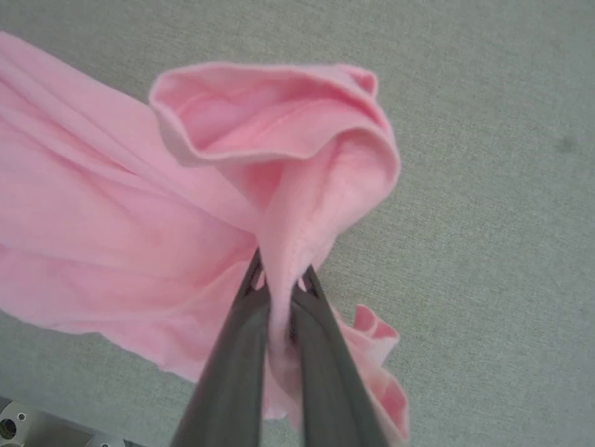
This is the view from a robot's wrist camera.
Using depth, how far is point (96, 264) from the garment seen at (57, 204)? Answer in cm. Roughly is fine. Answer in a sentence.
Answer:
Measured point to point, point (96, 264) and the garment seen at (57, 204) are 4 cm apart.
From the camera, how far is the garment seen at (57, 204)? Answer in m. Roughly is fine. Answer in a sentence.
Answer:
The depth of the garment seen at (57, 204) is 0.15 m.
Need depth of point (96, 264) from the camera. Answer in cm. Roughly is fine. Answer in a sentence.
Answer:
The estimated depth of point (96, 264) from the camera is 16 cm.
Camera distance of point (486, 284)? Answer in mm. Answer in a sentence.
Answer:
The range from the camera to point (486, 284) is 205 mm.
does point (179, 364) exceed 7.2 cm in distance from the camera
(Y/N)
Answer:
Y.
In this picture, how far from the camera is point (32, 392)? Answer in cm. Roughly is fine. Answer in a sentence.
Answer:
Point (32, 392) lies at roughly 17 cm from the camera.
